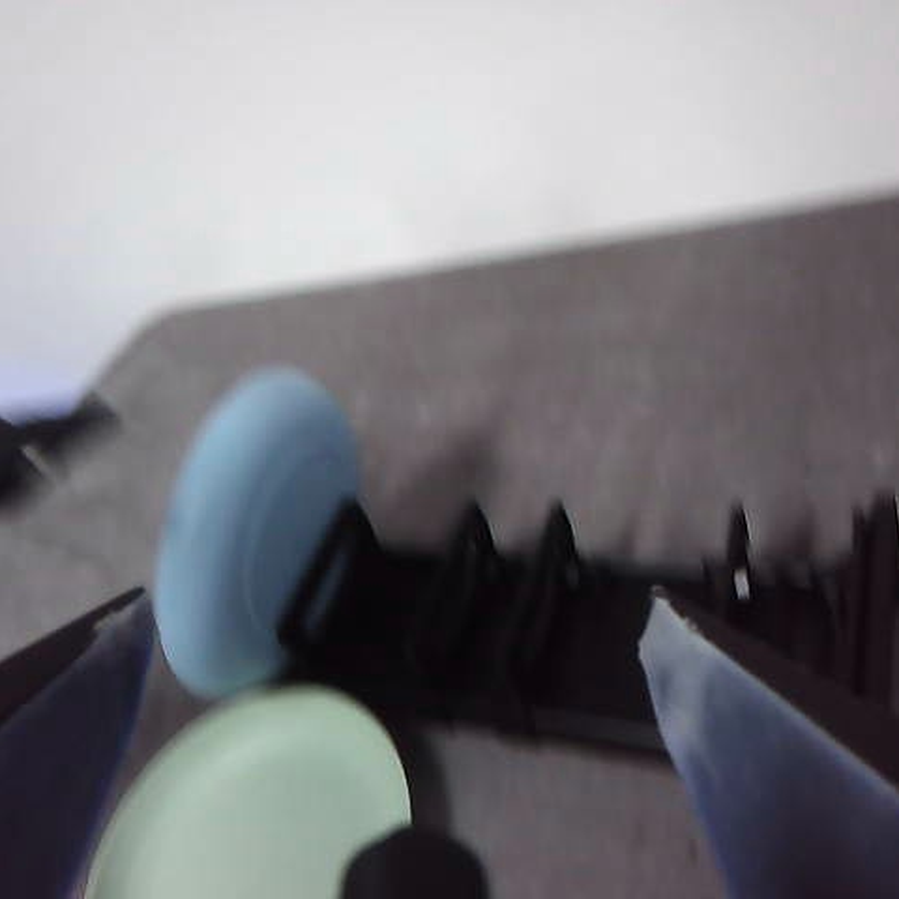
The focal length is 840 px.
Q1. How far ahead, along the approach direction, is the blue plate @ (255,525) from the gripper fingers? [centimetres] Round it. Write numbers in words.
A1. Twenty-nine centimetres.

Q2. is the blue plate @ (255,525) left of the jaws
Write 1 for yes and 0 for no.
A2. 1

